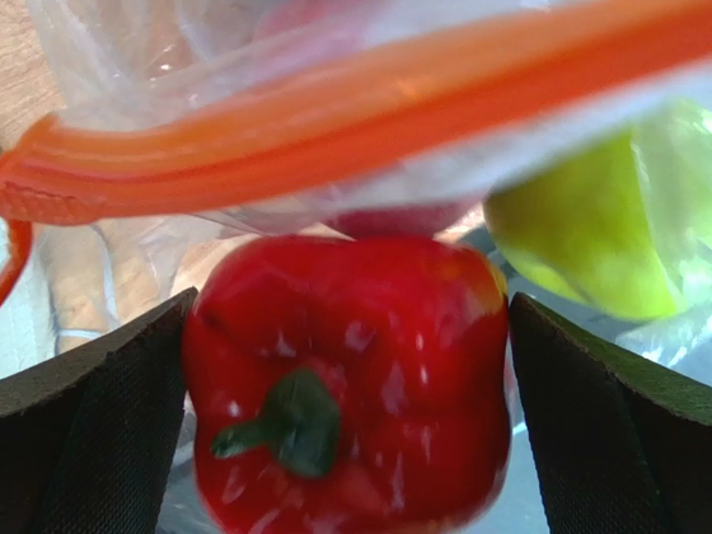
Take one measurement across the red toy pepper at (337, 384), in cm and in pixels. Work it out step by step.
Physical size ≈ 6.8 cm
Edges: (187, 384), (502, 384)
Apparent size = 502 − 187 = 315 px
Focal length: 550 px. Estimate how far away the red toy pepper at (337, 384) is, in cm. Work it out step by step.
Depth = focal length × physical size ÷ apparent size = 550 × 6.8 ÷ 315 = 11.9 cm
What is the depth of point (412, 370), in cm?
10.4
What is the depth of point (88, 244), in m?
0.192
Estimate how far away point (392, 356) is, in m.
0.105
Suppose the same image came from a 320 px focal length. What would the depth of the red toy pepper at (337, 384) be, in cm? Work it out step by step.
Depth = focal length × physical size ÷ apparent size = 320 × 6.8 ÷ 315 = 6.9 cm
